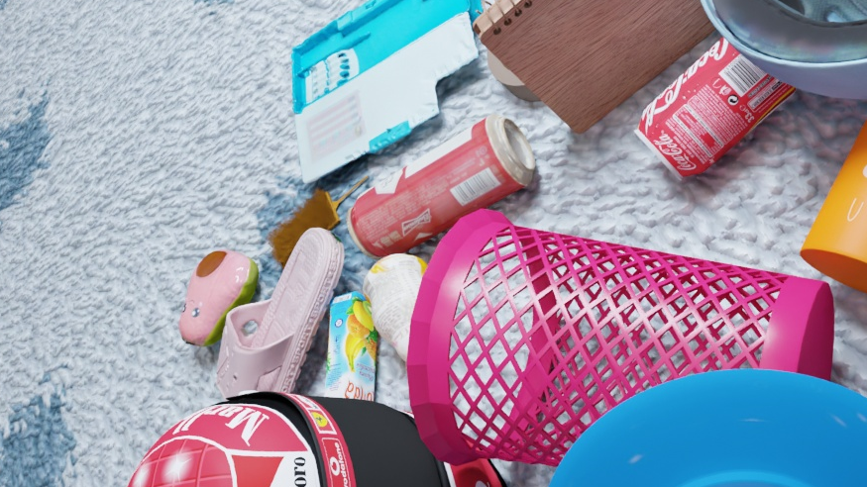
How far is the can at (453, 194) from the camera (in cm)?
79.7
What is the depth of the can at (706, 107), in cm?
66.0
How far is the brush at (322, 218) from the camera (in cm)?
92.4
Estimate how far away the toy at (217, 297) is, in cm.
95.4
